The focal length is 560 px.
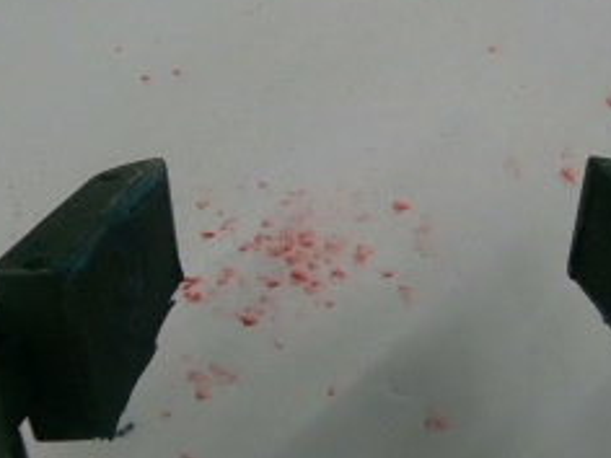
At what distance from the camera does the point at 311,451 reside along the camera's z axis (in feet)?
0.410

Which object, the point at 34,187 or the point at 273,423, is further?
the point at 34,187

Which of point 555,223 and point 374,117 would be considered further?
point 374,117

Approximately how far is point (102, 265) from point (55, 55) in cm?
17.5

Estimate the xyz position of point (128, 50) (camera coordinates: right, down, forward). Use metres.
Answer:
(-0.066, -0.067, 0.217)

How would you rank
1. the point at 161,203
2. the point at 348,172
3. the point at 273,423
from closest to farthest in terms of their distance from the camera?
the point at 161,203 < the point at 273,423 < the point at 348,172

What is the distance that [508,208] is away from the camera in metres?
0.145

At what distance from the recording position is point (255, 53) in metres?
0.200

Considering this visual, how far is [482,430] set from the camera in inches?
4.68

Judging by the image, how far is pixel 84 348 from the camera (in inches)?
2.97

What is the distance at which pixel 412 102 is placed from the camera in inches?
6.76

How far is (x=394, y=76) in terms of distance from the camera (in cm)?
17.9

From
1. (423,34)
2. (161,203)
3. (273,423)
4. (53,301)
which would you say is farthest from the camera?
(423,34)

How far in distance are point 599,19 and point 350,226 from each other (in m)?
0.107

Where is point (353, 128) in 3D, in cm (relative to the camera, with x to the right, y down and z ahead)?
(1.5, -3.1, 17.2)

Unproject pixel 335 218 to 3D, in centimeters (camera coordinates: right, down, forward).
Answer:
(0.9, -0.3, 15.6)

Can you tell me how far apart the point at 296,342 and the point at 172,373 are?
32 millimetres

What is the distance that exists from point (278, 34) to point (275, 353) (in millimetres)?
118

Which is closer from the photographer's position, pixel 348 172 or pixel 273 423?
pixel 273 423

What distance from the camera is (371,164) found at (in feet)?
0.534

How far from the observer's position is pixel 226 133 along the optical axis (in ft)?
0.598

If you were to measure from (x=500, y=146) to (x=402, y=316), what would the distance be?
58 millimetres

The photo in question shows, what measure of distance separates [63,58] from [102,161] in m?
0.062
